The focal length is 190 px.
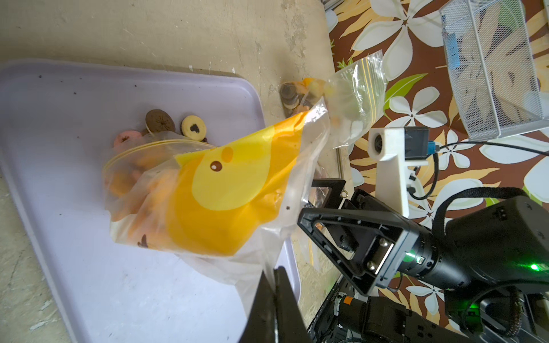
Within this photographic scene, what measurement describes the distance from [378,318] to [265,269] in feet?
1.441

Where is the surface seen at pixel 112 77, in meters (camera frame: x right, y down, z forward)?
(-0.155, -0.083, 0.185)

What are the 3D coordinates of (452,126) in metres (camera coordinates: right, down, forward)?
(0.463, -0.105, 0.496)

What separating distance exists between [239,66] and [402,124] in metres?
0.505

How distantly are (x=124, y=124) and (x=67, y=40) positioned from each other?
2.95 inches

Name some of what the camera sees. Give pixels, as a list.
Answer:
- chick-printed bag (208,193)

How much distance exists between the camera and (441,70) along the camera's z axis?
1.603ft

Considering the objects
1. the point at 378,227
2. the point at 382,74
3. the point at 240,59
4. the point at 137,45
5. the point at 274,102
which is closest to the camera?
the point at 378,227

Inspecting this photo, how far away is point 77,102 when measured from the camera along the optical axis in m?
0.167

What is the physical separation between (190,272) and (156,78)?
0.692 feet

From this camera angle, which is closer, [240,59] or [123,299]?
[123,299]

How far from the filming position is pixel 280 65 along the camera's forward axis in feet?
1.289

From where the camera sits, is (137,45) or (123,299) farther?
(137,45)

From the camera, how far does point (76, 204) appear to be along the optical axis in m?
0.162

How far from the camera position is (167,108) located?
0.221m

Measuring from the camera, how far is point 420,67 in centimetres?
51.4

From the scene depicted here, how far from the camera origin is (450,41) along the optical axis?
0.395 metres

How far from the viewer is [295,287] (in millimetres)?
360
